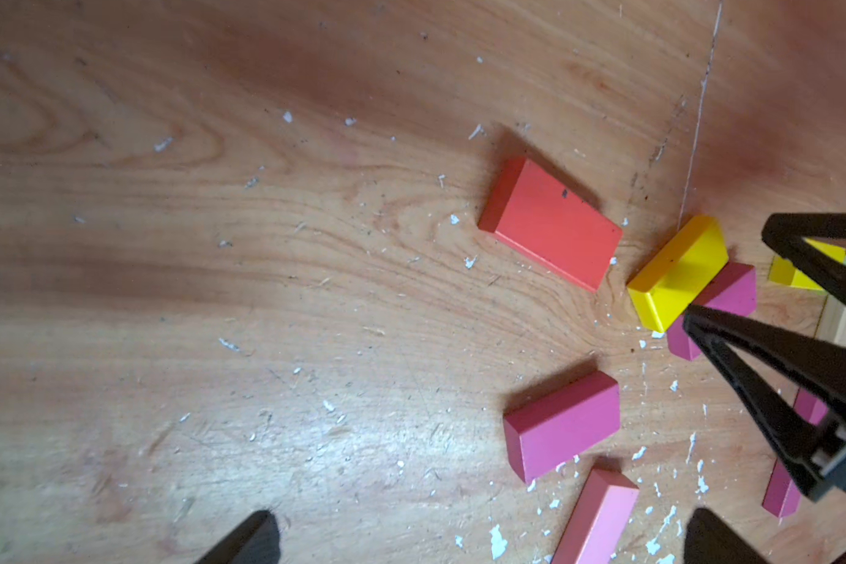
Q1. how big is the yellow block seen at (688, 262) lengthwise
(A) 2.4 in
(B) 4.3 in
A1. A

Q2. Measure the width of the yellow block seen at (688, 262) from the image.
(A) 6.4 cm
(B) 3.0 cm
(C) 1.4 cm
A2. B

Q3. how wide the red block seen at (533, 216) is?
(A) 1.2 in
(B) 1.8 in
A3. A

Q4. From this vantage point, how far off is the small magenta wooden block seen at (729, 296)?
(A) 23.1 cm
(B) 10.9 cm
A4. A

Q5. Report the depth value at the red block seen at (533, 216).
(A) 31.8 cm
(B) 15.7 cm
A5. B

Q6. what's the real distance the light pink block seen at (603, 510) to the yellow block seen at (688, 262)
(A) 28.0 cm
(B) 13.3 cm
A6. B

